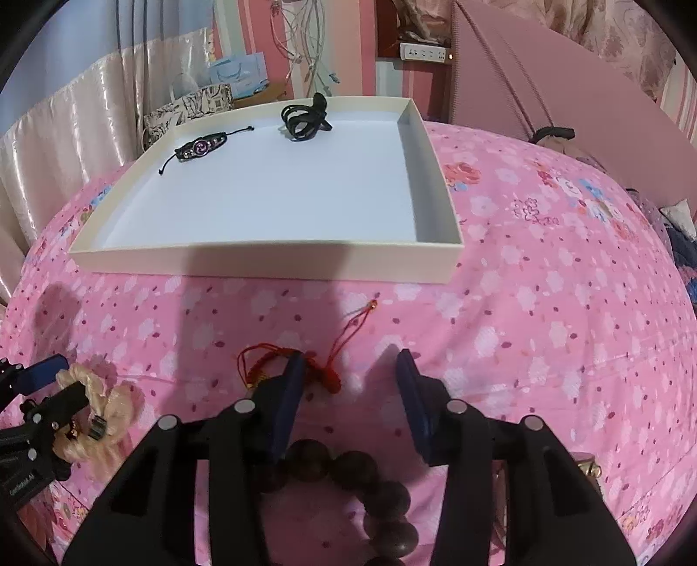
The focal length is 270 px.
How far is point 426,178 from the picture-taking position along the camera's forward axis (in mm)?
184

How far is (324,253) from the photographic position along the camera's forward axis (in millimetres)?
135

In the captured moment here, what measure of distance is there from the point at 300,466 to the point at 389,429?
4.3 centimetres

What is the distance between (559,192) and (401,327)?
0.217 metres

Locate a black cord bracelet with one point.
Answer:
(201,148)

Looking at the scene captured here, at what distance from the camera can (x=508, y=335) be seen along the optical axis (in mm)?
127

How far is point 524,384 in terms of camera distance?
0.111 meters

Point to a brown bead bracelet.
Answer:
(370,479)

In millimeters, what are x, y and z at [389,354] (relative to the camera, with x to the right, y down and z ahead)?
(20, 33, 129)

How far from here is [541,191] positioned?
191mm

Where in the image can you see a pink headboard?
(566, 87)

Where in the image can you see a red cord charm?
(325, 370)

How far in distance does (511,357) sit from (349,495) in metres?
0.105

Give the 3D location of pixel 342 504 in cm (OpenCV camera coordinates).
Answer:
(-0.3, 9.5, 8.8)

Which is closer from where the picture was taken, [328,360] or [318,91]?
[328,360]

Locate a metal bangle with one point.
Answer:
(583,462)

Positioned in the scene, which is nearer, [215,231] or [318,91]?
[215,231]

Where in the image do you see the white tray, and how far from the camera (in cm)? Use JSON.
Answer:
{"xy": [262, 261], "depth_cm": 14.3}

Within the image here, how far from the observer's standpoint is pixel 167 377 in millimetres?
122

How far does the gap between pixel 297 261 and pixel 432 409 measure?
0.101 m

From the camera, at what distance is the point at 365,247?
5.06 inches

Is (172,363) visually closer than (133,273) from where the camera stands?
Yes

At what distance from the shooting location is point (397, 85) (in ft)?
2.342
